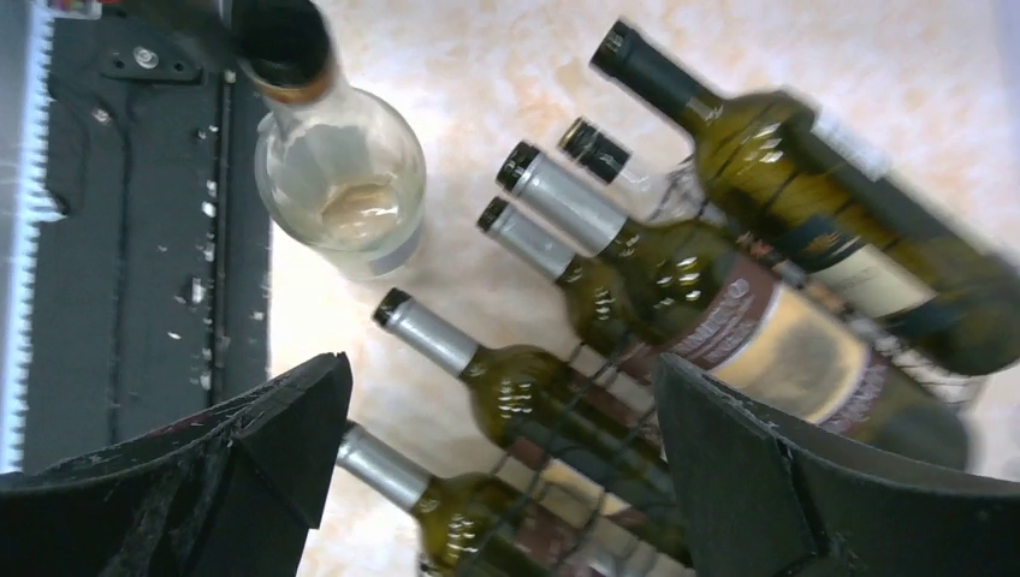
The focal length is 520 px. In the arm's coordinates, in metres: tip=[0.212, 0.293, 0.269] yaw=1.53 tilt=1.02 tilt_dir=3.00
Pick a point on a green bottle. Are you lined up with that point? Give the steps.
Green bottle: pixel (550, 417)
Spot straight below the gripper: (451, 364)
Offset right in the picture ≈ 0.063 m
Offset up in the picture ≈ -0.033 m
Picture right, in the arm's axes = (cos(yaw), sin(yaw)) = (cos(1.53), sin(1.53)) = (0.041, 0.999)
Picture up, in the arm's axes = (-sin(yaw), cos(yaw)) = (-0.999, 0.041)
Move = offset right × picture right + offset up × picture up = 0.063 × (0.041, 0.999) + (-0.033) × (-0.999, 0.041) = (0.036, 0.062) m
Goal = tip + move = (0.212, 0.293) + (0.036, 0.062) = (0.248, 0.355) m
Distance to move = √(0.036² + 0.062²) = 0.072 m
Lined up (within 0.02 m)? 0.072 ≥ 0.02, so no
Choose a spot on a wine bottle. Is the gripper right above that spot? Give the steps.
Wine bottle: pixel (808, 191)
Spot straight below the gripper: (451, 364)
Offset right in the picture ≈ 0.178 m
Offset up in the picture ≈ 0.090 m
Picture right, in the arm's axes = (cos(yaw), sin(yaw)) = (cos(1.53), sin(1.53)) = (0.041, 0.999)
Picture up, in the arm's axes = (-sin(yaw), cos(yaw)) = (-0.999, 0.041)
Move = offset right × picture right + offset up × picture up = 0.178 × (0.041, 0.999) + 0.090 × (-0.999, 0.041) = (-0.083, 0.182) m
Goal = tip + move = (0.212, 0.293) + (-0.083, 0.182) = (0.129, 0.475) m
Distance to move = √((-0.083)² + 0.182²) = 0.200 m
Lined up (within 0.02 m)? 0.200 ≥ 0.02, so no
